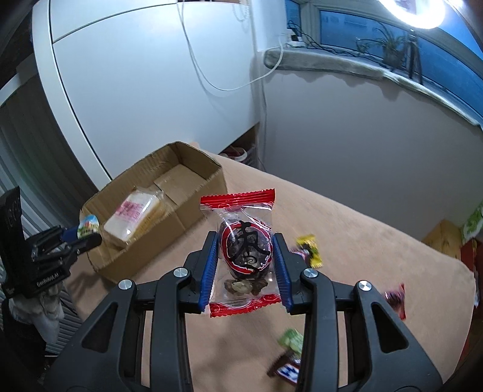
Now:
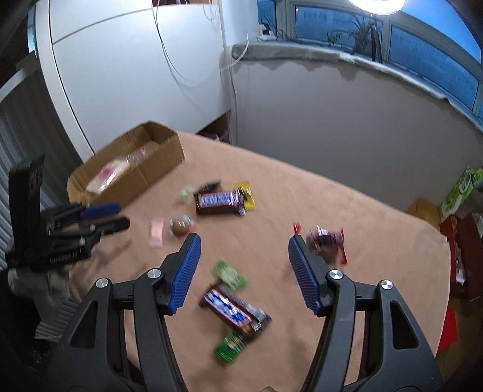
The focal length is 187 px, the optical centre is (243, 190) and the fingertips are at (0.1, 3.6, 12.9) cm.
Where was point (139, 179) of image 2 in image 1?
[176, 225]
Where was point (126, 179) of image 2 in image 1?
[160, 226]
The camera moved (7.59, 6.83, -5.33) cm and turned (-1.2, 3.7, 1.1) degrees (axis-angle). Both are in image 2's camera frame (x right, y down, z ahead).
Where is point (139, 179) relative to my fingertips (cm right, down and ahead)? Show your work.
Same point in image 1: (176, 225)
Lens distortion: too large to triangulate
Depth ≈ 30.4 cm
Right of the camera ≈ -19.0 cm
Down from the camera ≈ -2.1 cm
From the fingertips = (right, down, depth) - fingertips = (-19.0, -2.1, 30.4) - (0.1, 3.6, 12.9) = (-19.1, -5.7, 17.5) cm
Is that point where the fingertips would close? no
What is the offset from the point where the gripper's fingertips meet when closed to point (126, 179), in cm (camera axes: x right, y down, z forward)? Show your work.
Same point in image 1: (160, 226)
Lens distortion: too large to triangulate
Depth ≈ 27.7 cm
Right of the camera ≈ -20.3 cm
Down from the camera ≈ -2.0 cm
From the fingertips = (right, down, depth) - fingertips = (-20.3, -2.0, 27.7) - (0.1, 3.6, 12.9) = (-20.4, -5.6, 14.8) cm
Is that point where the fingertips would close? no
